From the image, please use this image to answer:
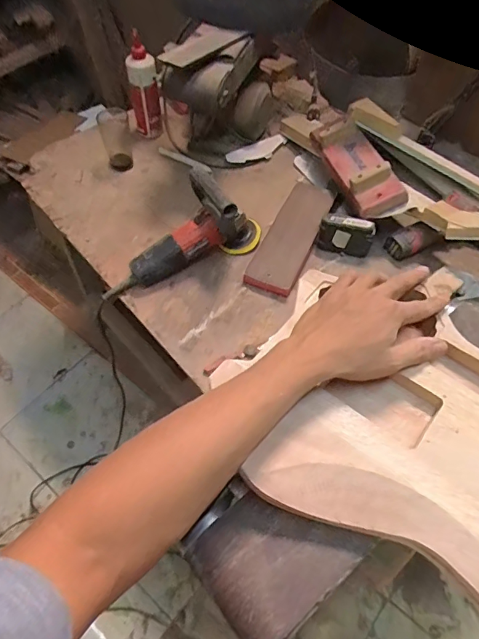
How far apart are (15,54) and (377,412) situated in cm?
198.6

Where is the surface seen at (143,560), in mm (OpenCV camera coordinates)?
(-66, 164, 304)

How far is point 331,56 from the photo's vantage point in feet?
3.622

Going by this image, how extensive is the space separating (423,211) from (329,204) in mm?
189

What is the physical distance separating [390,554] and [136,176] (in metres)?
0.916

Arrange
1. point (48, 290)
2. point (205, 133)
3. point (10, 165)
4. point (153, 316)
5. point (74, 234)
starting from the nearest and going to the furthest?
1. point (153, 316)
2. point (74, 234)
3. point (205, 133)
4. point (10, 165)
5. point (48, 290)

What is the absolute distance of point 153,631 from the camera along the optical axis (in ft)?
3.724

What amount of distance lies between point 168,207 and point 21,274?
3.692ft

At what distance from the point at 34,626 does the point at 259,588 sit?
192 mm

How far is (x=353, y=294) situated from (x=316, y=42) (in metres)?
0.917

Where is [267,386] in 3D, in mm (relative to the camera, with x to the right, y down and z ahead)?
(23, 55, 364)

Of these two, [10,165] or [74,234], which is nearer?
[74,234]

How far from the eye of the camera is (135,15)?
1.395m

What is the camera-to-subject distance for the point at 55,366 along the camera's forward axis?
1.574 meters

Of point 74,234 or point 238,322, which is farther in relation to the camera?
point 74,234

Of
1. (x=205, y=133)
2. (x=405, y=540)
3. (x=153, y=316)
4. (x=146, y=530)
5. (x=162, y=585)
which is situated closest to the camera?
(x=146, y=530)

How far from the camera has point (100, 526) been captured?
0.288 meters

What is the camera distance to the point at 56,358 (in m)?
1.573

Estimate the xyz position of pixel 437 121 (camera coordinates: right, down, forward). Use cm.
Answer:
(45.5, -45.5, 102.3)

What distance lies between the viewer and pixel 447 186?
0.915m

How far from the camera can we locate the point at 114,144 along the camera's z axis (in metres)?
1.049

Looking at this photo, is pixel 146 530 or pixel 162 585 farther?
pixel 162 585

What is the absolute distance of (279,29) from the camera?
1.062 meters
